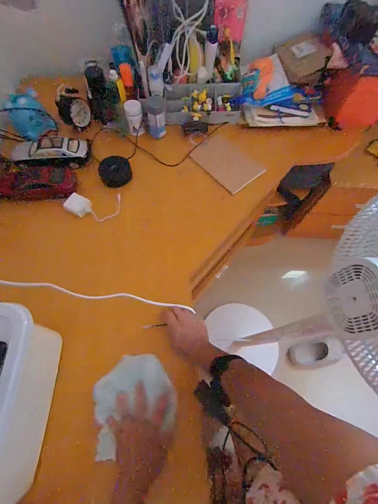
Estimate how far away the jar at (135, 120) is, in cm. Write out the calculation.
Endpoints: (131, 99), (138, 136)
Actual size ≈ 11.2 cm
Size in pixels = √((138 − 131)² + (136 − 99)²) = 38 px
Focal length ≈ 240 px
Depth = focal length × actual size / size in pixels = 240 × 11.2 / 38 = 70.7 cm
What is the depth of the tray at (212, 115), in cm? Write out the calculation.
Endpoints: (165, 110), (240, 109)
Actual size ≈ 23.3 cm
Size in pixels = √((240 − 165)² + (110 − 109)²) = 75 px
Depth = focal length × actual size / size in pixels = 240 × 23.3 / 75 = 74.6 cm
